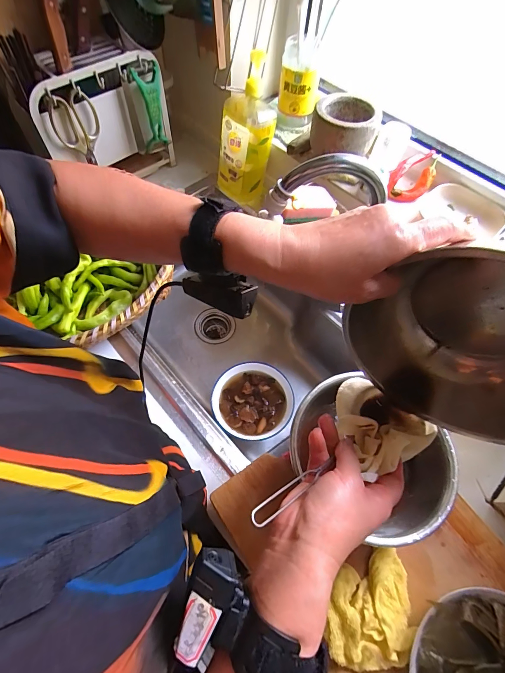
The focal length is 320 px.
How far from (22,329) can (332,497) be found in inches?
10.54

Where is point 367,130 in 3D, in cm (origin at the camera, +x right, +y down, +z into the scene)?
(21.3, -38.5, 61.7)

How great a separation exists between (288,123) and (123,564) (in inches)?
33.98

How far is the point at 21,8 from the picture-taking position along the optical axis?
0.559 meters

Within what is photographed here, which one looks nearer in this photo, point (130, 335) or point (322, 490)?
point (322, 490)

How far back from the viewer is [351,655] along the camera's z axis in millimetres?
372

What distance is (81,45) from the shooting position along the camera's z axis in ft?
2.054

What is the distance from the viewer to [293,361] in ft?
2.895

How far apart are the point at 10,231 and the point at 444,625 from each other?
60.6 cm

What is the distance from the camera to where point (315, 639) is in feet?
0.682

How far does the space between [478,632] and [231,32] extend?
1.094 meters

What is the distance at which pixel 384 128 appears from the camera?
2.100 feet

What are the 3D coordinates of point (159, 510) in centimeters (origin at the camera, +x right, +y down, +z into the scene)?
(-7.7, 14.5, 25.7)

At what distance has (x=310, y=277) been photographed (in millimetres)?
256

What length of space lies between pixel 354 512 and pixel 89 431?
20.5cm

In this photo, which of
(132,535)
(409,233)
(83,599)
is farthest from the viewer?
(409,233)

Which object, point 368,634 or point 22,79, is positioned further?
point 22,79

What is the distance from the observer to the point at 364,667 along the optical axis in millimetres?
375

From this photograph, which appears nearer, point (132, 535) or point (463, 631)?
point (132, 535)

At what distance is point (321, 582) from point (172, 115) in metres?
1.185

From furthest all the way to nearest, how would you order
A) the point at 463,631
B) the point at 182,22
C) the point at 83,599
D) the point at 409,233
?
the point at 182,22
the point at 463,631
the point at 409,233
the point at 83,599

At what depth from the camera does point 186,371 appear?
813mm

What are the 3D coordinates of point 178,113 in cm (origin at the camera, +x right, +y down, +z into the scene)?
(-22.6, -67.5, 97.9)
